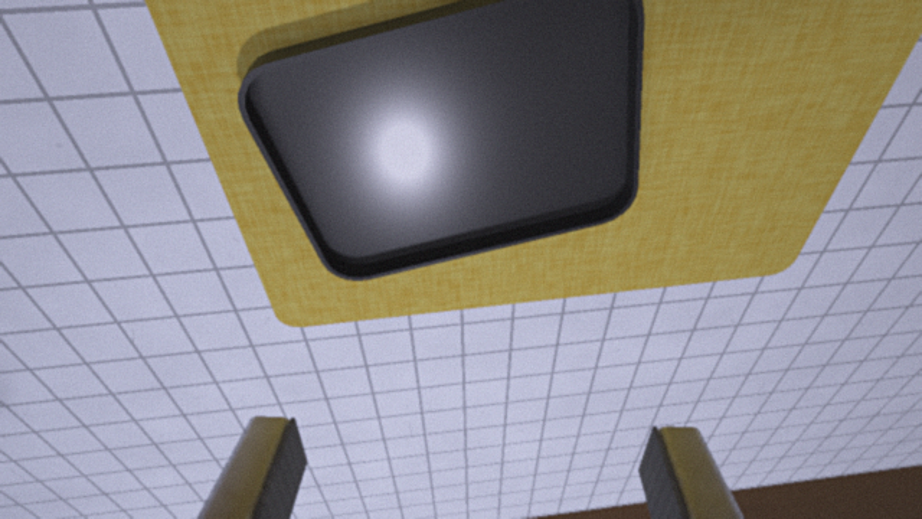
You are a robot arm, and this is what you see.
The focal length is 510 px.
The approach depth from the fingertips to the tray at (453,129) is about 0.18 metres.
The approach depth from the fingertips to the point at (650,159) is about 0.20 metres.
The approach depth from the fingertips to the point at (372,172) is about 0.17 metres.
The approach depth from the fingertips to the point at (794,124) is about 0.21 metres.
